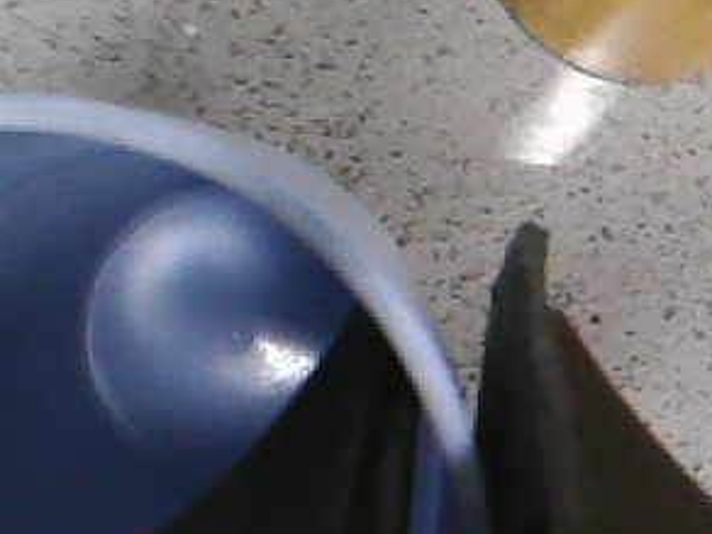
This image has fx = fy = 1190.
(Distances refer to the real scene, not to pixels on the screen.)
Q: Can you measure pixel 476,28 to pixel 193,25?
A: 2.5 inches
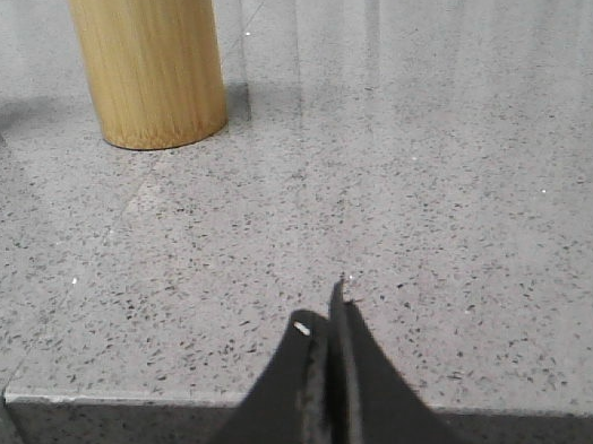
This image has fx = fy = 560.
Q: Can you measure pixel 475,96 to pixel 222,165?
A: 7.3 inches
